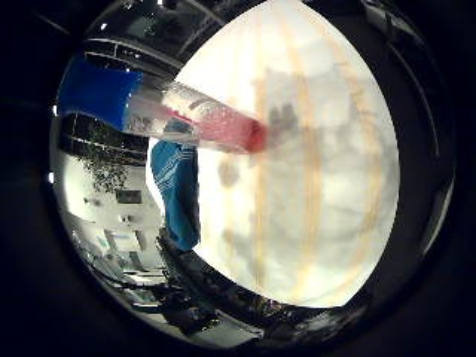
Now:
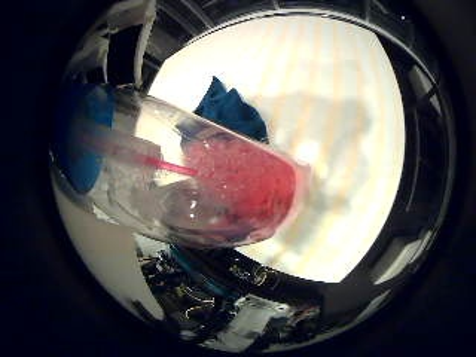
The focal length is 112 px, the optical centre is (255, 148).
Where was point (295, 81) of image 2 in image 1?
[208, 83]
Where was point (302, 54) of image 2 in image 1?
[217, 59]
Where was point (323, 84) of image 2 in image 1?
[226, 71]
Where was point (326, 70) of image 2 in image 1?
[230, 58]
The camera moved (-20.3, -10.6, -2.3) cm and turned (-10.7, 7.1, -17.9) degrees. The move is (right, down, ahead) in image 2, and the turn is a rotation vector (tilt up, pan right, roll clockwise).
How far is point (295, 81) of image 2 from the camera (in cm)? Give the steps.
In image 1: (208, 83)
Lens distortion: too large to triangulate
Depth by eye ~ 25.8 cm
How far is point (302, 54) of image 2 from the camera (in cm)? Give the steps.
In image 1: (217, 59)
Lens distortion: too large to triangulate
Depth by eye ~ 26.2 cm
